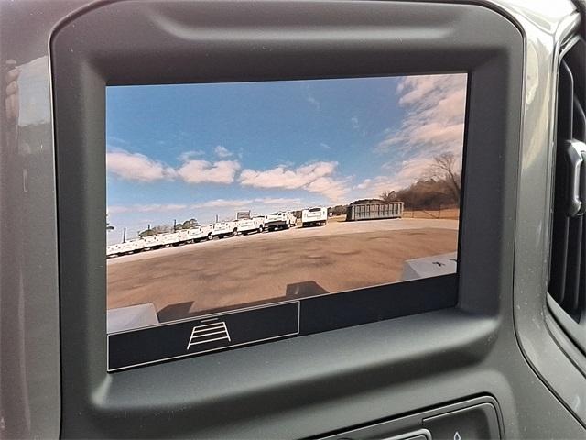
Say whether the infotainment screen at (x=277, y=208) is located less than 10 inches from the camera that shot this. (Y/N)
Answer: N.
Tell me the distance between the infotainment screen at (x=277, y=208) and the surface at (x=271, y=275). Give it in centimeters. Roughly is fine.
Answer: About 3 centimeters.
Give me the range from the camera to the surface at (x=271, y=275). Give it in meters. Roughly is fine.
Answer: About 0.44 meters.
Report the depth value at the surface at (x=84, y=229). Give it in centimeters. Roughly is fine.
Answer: About 40 centimeters.
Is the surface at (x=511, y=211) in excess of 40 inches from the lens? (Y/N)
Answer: N.
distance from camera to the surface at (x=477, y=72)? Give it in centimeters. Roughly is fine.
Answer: About 47 centimeters.
